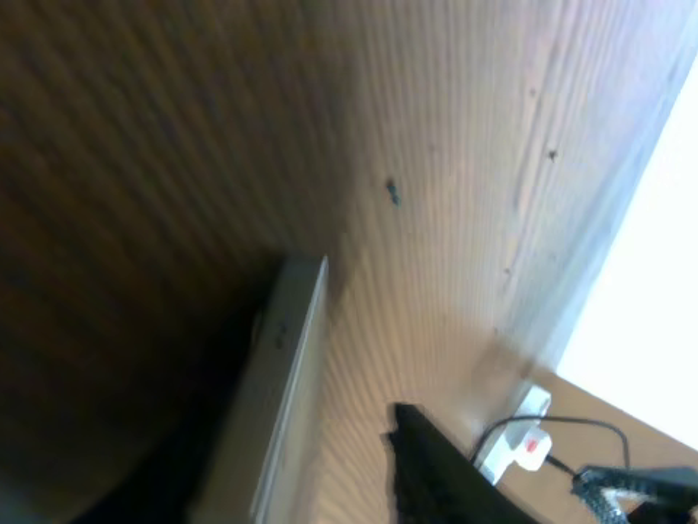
[request] Camera-wise, the surface at 388,101 or the surface at 245,466, which is closer?
[reply] the surface at 245,466
[request] Find the depth of the surface at 601,109. Measure in inches. Write numbers in words.
[reply] ten inches
[request] Q: distance between the surface at 468,332 and the surface at 633,309, in inches? Write numbers in words.
[reply] twenty-six inches
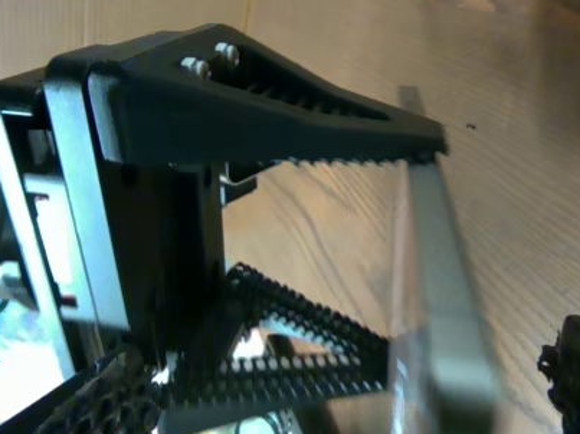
[request] Camera-wise, the surface at 98,410 or the surface at 291,91, which is closer?
[reply] the surface at 98,410
[request] Find the depth of the surface at 177,414. Measure in inches. Write numbers in words.
[reply] six inches
[request] Q: distance between the surface at 291,91 and the surface at 265,201, in inches? Write numbers in words.
[reply] eighteen inches
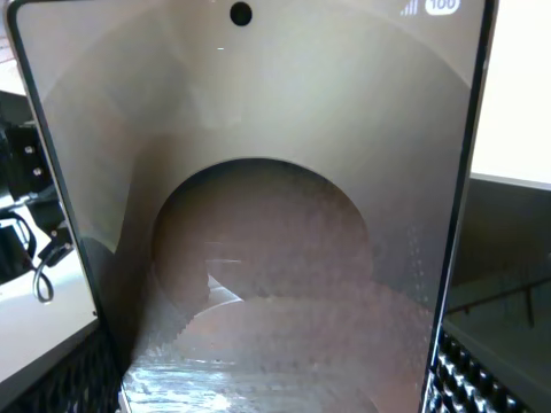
[request] Camera-wise, the surface at 66,367 or the surface at 189,337, which is closer?
[reply] the surface at 66,367
[request] Find the depth of the surface at 249,106. Measure in inches. Write numbers in words.
[reply] three inches
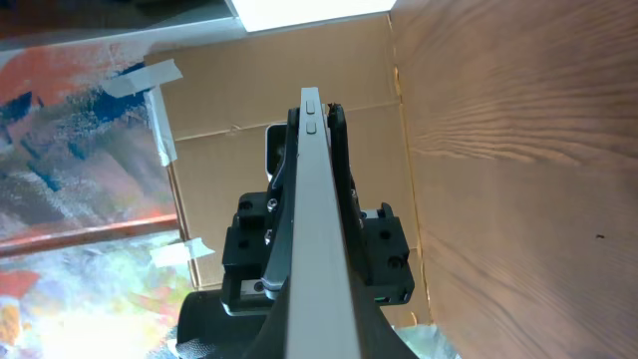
[request] Camera-wise, the surface at 374,313 or the surface at 590,62, which is closer?
[reply] the surface at 374,313
[request] Find the depth of the surface at 356,75. Measure in inches. Write numbers in words.
[reply] thirty-one inches
